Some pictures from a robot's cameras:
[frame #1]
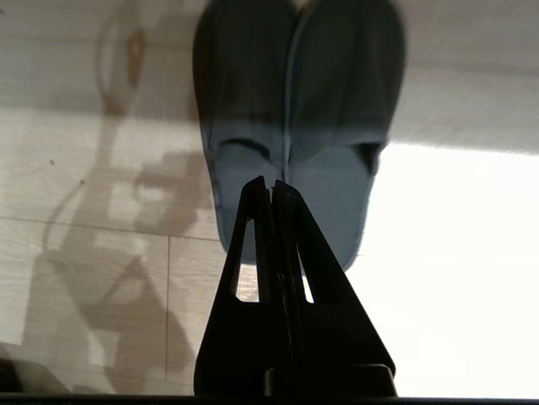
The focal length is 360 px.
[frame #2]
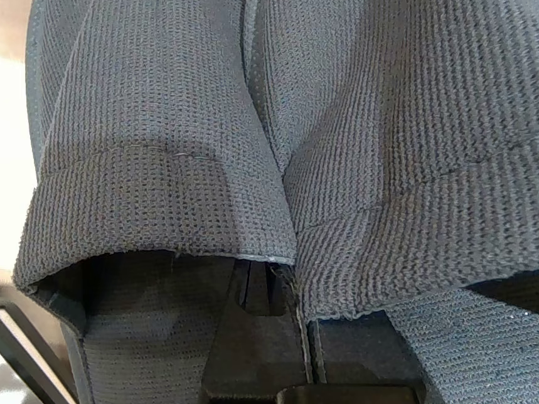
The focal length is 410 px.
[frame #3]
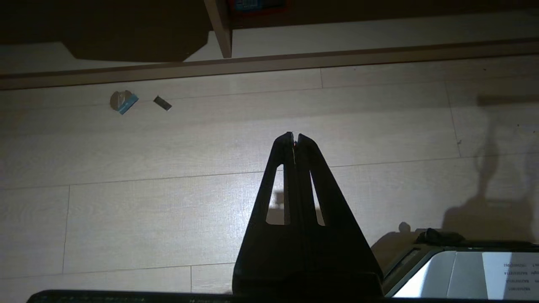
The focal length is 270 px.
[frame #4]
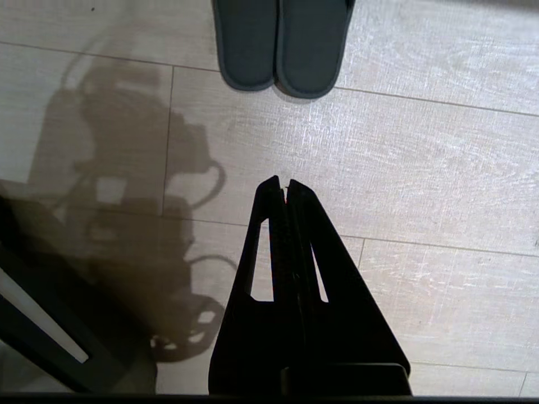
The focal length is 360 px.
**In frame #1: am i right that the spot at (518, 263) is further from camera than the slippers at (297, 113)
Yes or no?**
yes

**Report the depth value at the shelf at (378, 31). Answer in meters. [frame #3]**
0.619 meters

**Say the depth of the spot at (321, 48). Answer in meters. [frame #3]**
0.615 meters

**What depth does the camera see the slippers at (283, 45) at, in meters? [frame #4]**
0.422 meters

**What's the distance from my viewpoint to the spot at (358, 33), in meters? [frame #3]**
0.619 meters

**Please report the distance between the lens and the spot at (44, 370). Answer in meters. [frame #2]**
0.341 meters

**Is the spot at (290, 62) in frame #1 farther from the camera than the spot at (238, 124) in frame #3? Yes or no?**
no

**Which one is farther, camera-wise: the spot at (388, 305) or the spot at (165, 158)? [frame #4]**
the spot at (388, 305)

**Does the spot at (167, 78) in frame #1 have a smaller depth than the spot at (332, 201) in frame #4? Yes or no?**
yes

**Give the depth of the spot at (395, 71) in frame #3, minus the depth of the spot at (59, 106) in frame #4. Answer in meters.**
0.239 meters

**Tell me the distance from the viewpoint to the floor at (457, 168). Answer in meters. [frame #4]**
0.496 meters

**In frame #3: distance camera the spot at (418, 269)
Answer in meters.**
0.366 meters

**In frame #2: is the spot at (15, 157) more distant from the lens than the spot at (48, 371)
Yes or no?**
yes

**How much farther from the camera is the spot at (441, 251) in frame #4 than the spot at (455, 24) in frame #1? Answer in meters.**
0.187 meters

